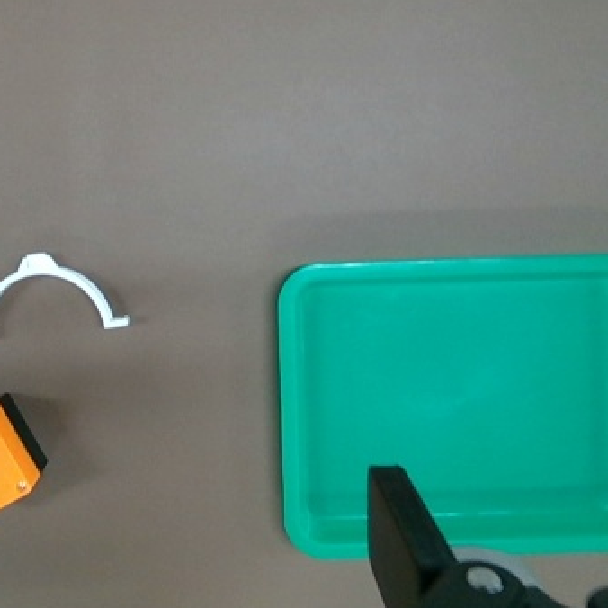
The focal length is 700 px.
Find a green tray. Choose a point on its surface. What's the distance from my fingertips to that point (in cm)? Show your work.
Where the fingertips would meet: at (163, 481), depth: about 16.4 cm
Green tray: at (495, 376), depth: about 63.3 cm
Forward = object depth - fingertip depth = 63.3 - 16.4 = 46.9 cm
Right of the fingertips: about 27.2 cm
Down from the fingertips: about 7.7 cm
Distance = sqrt(forward^2 + right^2 + down^2) = sqrt(46.9^2 + 27.2^2 + 7.7^2) = 54.8 cm
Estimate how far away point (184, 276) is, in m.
0.636
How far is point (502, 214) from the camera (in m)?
0.629
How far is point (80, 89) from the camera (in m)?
0.631
